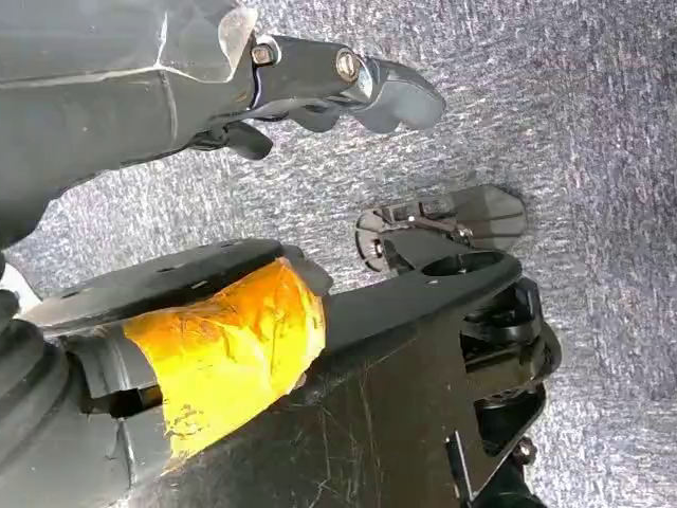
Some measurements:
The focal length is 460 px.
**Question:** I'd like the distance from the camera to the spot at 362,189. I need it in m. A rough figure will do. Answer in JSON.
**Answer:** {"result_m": 0.66}

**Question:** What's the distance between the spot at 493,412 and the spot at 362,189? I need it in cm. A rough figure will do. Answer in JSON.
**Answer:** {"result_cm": 47}

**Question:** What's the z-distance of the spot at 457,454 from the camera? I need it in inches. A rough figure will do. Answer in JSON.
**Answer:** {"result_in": 7}

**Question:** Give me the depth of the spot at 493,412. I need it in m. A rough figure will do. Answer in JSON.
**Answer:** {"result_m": 0.23}

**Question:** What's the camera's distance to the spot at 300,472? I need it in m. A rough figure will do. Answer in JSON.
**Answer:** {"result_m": 0.13}

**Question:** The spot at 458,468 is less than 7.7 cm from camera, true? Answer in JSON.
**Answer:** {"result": false}

